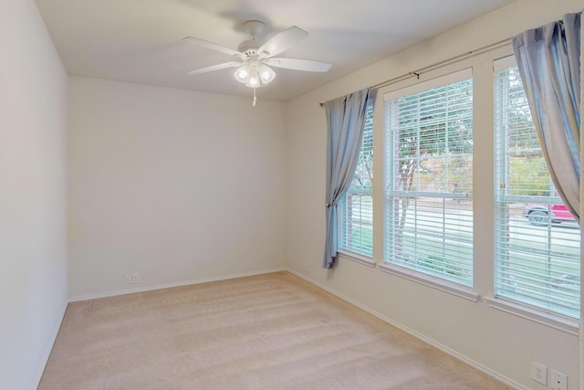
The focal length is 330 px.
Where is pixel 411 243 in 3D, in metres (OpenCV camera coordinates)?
(1.13, 0.46, 3.15)

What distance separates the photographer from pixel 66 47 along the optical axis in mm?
3055

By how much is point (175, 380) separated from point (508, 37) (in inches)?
131

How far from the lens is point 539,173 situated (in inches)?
85.8

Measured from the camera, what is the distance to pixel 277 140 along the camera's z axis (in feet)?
17.0

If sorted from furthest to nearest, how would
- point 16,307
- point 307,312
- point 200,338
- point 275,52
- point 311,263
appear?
point 311,263, point 307,312, point 200,338, point 275,52, point 16,307

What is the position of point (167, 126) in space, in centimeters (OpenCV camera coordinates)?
(-163, -90, 436)

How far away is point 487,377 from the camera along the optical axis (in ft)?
7.80

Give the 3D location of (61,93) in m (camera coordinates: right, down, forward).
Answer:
(-2.38, -1.05, 3.43)

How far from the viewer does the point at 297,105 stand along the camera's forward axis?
16.1 feet

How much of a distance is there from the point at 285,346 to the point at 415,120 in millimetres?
2325

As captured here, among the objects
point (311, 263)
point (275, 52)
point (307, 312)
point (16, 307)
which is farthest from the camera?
point (311, 263)

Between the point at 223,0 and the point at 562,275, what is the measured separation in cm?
283

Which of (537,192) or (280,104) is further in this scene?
(280,104)

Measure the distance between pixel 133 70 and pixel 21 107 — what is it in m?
1.85

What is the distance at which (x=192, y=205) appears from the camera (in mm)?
4551

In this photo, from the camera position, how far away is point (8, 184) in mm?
1775

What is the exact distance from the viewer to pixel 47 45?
2.78m

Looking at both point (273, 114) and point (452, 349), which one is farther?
point (273, 114)

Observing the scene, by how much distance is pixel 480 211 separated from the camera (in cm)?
251

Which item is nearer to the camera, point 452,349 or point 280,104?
point 452,349

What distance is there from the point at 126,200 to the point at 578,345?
4424mm

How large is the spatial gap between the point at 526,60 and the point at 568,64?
25 centimetres
